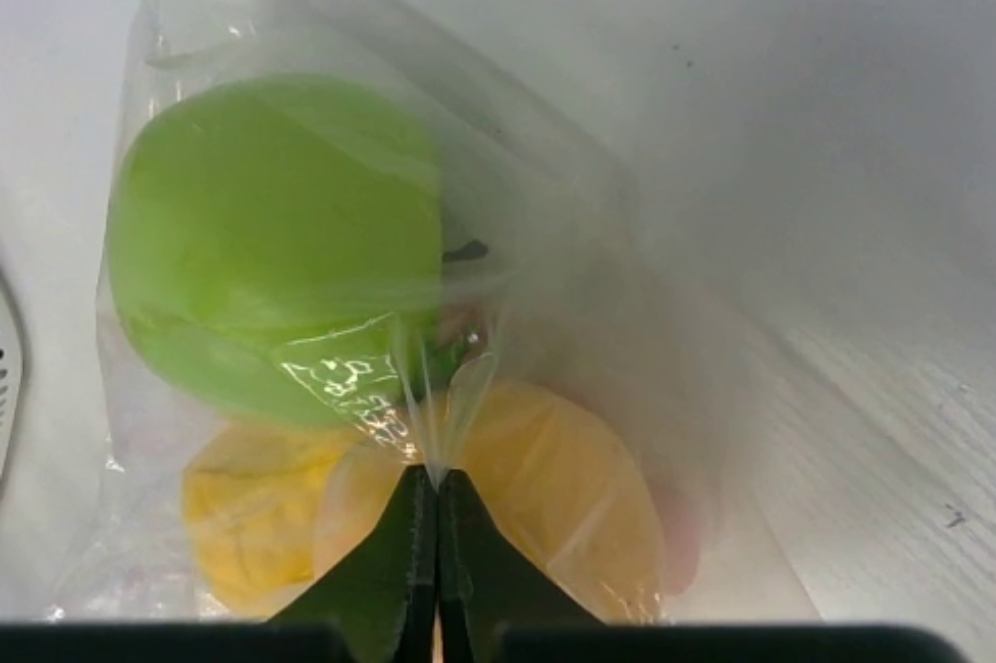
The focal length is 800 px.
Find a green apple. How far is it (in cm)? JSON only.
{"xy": [278, 241], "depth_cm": 15.1}
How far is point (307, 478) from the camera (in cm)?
16.8
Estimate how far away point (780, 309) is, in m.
0.165
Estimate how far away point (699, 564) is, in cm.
20.1
